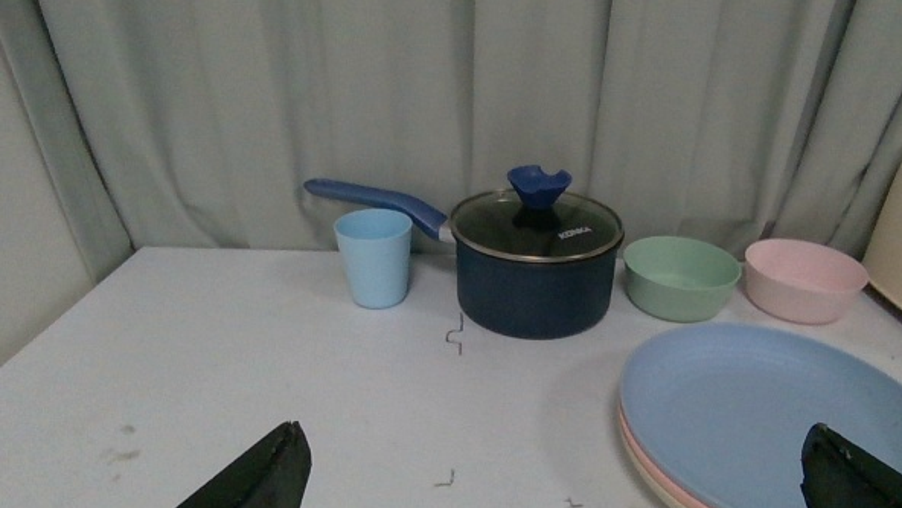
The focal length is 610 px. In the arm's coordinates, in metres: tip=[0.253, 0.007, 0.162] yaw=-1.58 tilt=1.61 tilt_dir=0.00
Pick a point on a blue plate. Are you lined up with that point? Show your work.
Blue plate: at (785, 420)
Going straight down, the gripper lands: below the image
Offset right in the image: about 0.233 m
Offset up in the image: about 0.298 m
Image right, in the arm's axes = (cos(yaw), sin(yaw)) = (cos(-1.58), sin(-1.58)) = (-0.009, -1.000)
Image up, in the arm's axes = (-sin(yaw), cos(yaw)) = (1.000, -0.009)
Move = offset right * image right + offset up * image up = 0.233 * (-0.009, -1.000) + 0.298 * (1.000, -0.009) = (0.296, -0.236) m
Target = tip + move = (0.253, 0.007) + (0.296, -0.236) = (0.549, -0.229) m
Length of the move = sqrt(0.296^2 + (-0.236)^2) = 0.379 m
Lined up (within 0.02 m)? 0.379 >= 0.02, so no
